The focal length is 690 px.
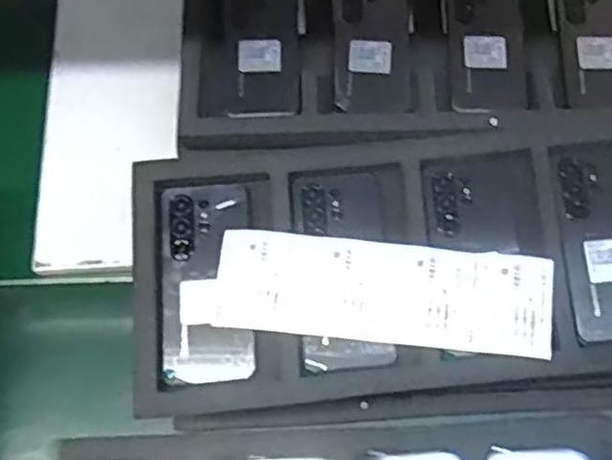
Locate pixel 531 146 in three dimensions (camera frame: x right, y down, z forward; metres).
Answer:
(0.199, -0.073, 0.598)

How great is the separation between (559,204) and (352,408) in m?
0.252

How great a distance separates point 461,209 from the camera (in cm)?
59.9

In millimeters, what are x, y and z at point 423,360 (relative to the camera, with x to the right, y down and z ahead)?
(97, 108, 564)

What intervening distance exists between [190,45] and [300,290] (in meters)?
0.283

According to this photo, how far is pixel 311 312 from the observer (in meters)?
0.577

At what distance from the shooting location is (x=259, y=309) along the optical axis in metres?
0.582

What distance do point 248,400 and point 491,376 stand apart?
20.1 cm

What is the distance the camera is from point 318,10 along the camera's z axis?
0.724 m

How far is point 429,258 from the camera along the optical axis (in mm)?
580

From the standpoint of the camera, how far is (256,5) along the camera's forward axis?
73.6 cm

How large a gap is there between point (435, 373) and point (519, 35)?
35.7cm

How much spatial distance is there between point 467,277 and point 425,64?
239 mm

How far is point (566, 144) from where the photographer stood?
59.8cm

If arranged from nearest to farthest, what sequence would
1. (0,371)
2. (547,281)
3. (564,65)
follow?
(547,281)
(564,65)
(0,371)

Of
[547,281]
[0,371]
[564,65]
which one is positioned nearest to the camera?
[547,281]

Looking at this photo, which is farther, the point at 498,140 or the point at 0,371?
the point at 0,371

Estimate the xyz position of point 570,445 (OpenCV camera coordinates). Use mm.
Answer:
(226, 183, 572)

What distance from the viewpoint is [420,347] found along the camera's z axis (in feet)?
1.852

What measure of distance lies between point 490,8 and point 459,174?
215mm

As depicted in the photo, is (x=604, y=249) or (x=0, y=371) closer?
(x=604, y=249)

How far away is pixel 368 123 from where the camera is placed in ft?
2.164

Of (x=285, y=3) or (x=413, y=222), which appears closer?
(x=413, y=222)
